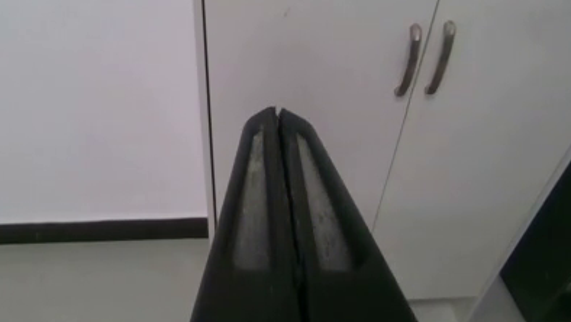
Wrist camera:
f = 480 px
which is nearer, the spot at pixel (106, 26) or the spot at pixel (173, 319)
The spot at pixel (106, 26)

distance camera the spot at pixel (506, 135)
Approximately 646 mm

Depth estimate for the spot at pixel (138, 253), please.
Approximately 1081 mm

